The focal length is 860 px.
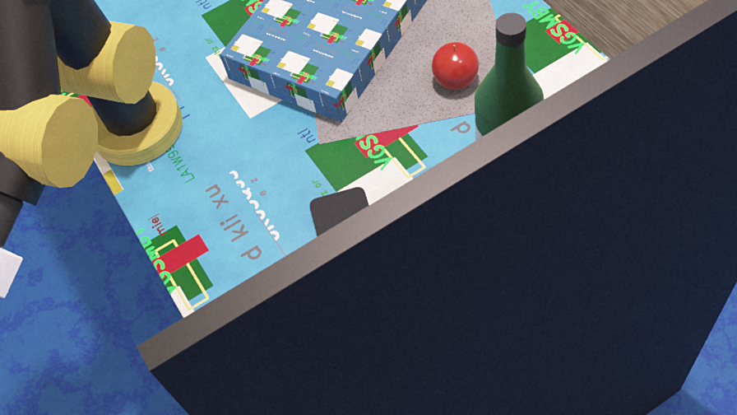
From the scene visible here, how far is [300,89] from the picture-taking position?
1.175 m

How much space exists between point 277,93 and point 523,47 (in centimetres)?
45.3

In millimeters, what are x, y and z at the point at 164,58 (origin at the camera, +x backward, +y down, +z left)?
(-1300, -225, 310)

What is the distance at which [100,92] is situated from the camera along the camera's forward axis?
107.5cm

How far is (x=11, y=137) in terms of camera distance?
0.900 metres

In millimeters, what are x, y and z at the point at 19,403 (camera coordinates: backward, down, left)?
(-1756, 401, 716)

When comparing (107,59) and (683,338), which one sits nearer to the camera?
(107,59)

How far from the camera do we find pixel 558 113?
59.2 cm

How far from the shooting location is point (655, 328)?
1.162m

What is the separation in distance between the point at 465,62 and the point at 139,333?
1.010m

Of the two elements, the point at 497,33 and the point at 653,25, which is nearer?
the point at 497,33

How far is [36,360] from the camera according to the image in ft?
5.919

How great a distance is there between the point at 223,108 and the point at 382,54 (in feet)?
0.794

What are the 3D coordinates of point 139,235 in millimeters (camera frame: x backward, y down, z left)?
(-1133, 36, 303)

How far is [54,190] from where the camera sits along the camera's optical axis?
204.0cm

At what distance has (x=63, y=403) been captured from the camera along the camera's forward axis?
1744 mm

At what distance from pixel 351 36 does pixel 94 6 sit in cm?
35.4

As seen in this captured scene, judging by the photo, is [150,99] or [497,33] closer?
[497,33]

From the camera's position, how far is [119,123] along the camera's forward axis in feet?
3.794

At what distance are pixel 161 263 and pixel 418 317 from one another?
0.513 metres

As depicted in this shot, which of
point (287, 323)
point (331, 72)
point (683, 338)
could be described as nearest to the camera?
point (287, 323)

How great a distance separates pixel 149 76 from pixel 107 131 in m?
0.118

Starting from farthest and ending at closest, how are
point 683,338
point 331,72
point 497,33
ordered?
point 683,338 > point 331,72 > point 497,33
